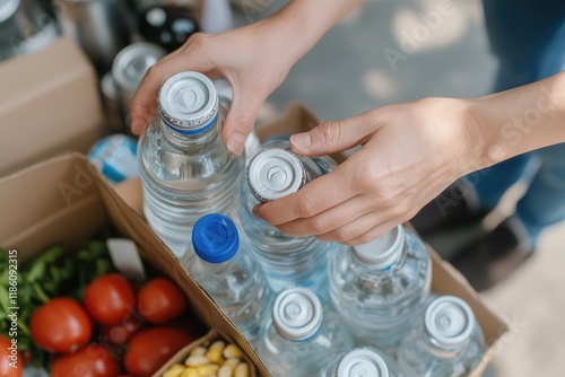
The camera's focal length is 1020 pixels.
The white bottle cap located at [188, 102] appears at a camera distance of 68.5 cm.
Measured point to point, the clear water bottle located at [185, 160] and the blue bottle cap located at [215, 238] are 7.3 cm apart.
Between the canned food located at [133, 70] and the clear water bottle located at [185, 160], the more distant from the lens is the canned food.
